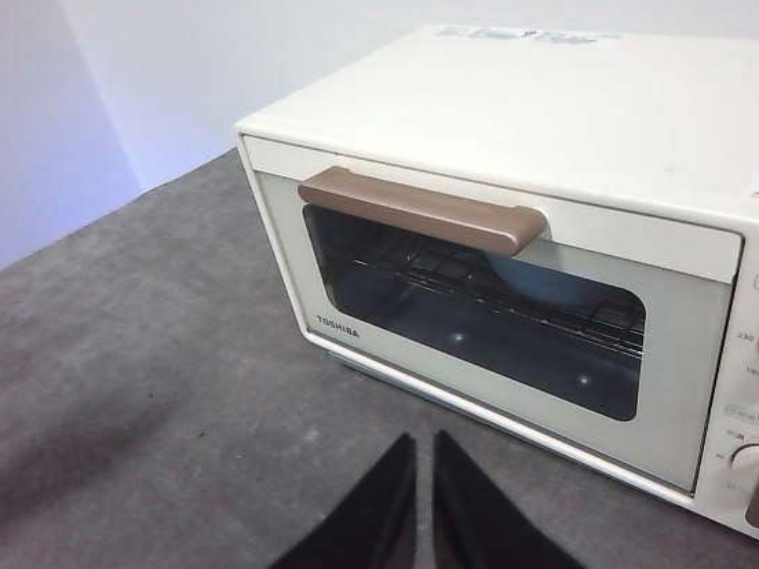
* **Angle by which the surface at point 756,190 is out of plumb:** 90 degrees
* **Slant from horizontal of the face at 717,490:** 89 degrees
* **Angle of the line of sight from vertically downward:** 55 degrees
